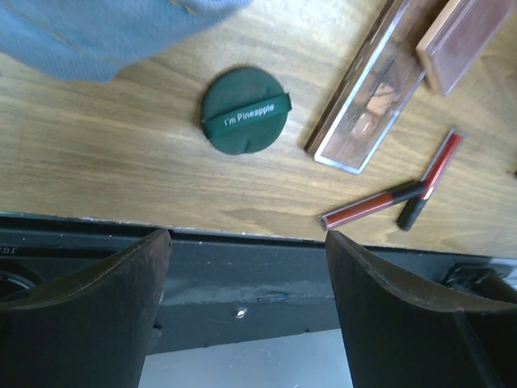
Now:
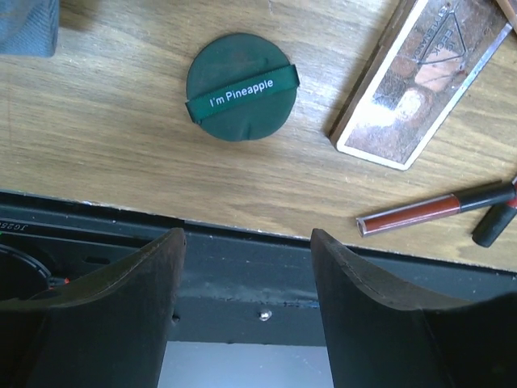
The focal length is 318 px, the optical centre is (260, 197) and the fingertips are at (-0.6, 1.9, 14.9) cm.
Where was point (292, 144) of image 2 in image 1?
[276, 156]
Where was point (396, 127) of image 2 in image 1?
[354, 141]
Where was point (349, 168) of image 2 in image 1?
[316, 175]
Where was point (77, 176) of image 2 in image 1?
[83, 192]
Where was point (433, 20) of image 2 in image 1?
[382, 66]
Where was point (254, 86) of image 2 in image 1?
[259, 110]
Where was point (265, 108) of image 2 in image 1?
[263, 127]
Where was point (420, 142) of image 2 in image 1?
[369, 153]
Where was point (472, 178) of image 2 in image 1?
[397, 178]
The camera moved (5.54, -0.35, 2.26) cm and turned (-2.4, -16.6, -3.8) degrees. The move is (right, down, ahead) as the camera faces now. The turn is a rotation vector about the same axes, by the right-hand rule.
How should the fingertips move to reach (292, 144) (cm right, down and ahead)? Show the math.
In image 1: (276, 156)
Lens distortion: small
Corrected for the turn = (276, 156) rotated by (2.4, 16.6, 3.8) degrees = (376, 144)
Disparity in x = 376 - 292 = 84 px
Pixels from centre = 376 - 260 = 116 px
Depth = (focal length · move right - pixels from centre · move ahead) / disparity = (318 · 5.54 - 116 · 2.26) / 84 = (1761.72 - 262.16) / 84 = 1499.56 / 84 = 17.9 cm
Right of the camera = (x - centre x) · depth / focal length = (292 - 260) · 17.9 / 318 = 1.8 cm
Down from the camera = (y - centre y) · depth / focal length = (144 - 197) · 17.9 / 318 = -3.0 cm
Offset = (right, down, depth) - fingertips = (1.8, -3.0, 17.9) - (-0.6, 1.9, 14.9) = (2.4, -4.9, 3.0) cm
If I closed now, would that point be between the fingertips? no
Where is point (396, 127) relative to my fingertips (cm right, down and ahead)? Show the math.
In image 1: (354, 141)
Lens distortion: small
Corrected for the turn = (354, 141) rotated by (2.4, 16.6, 3.8) degrees = (473, 129)
Disparity in x = 473 - 396 = 77 px
Pixels from centre = 473 - 260 = 213 px
Depth = (focal length · move right - pixels from centre · move ahead) / disparity = (318 · 5.54 - 213 · 2.26) / 77 = (1761.72 - 481.38) / 77 = 1280.34 / 77 = 16.6 cm
Right of the camera = (x - centre x) · depth / focal length = (396 - 260) · 16.6 / 318 = 7.1 cm
Down from the camera = (y - centre y) · depth / focal length = (127 - 197) · 16.6 / 318 = -3.7 cm
Offset = (right, down, depth) - fingertips = (7.1, -3.7, 16.6) - (-0.6, 1.9, 14.9) = (7.7, -5.6, 1.7) cm
If I closed now, would that point be between the fingertips? no
